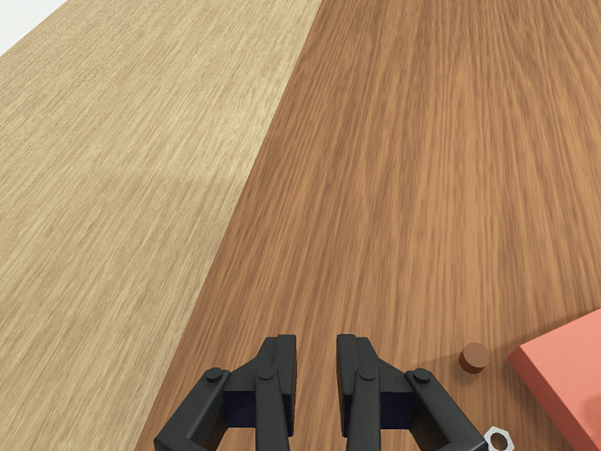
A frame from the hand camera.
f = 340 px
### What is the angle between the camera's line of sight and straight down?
37°.

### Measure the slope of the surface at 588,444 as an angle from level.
90°.

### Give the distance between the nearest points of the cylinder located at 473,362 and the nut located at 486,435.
4.2 centimeters.

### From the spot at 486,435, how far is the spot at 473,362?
5.6 centimeters.

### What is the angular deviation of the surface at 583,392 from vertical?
90°.

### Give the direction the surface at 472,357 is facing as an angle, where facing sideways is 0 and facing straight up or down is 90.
90°.

